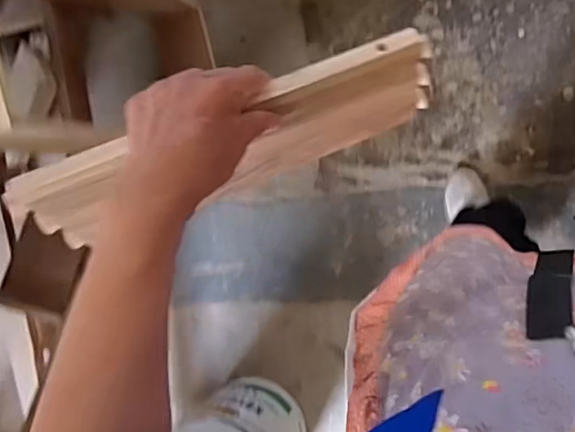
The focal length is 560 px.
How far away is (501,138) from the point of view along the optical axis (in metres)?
1.156

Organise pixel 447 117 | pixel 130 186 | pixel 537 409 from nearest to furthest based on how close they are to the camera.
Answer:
1. pixel 537 409
2. pixel 130 186
3. pixel 447 117

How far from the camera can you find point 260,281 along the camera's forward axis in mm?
1386

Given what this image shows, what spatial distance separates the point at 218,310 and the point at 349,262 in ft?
1.136

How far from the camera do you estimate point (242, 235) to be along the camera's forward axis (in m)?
1.366

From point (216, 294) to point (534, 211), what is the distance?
0.774m

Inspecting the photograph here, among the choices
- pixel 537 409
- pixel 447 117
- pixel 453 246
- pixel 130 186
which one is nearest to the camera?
pixel 537 409

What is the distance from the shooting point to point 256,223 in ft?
4.447

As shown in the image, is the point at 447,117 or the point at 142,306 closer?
the point at 142,306

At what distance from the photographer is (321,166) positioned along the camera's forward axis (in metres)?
1.297

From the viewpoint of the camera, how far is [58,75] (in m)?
1.309

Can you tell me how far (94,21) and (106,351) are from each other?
1.211 metres

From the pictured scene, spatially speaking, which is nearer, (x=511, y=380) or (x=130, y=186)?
(x=511, y=380)

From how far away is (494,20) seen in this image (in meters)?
1.149

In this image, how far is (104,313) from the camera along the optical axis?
367 millimetres

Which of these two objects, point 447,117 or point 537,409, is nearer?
point 537,409

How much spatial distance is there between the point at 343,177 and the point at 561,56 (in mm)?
547

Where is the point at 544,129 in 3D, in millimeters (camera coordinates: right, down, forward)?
(562, -190, 1133)

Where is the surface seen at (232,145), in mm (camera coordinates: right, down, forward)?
(-35, -50, 421)

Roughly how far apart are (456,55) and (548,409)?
1104mm

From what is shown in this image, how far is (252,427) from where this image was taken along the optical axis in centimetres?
117.7

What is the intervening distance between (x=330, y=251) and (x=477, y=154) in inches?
16.11

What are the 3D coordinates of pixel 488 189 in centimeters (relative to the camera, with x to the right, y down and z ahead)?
(45.2, -5.9, 118.8)
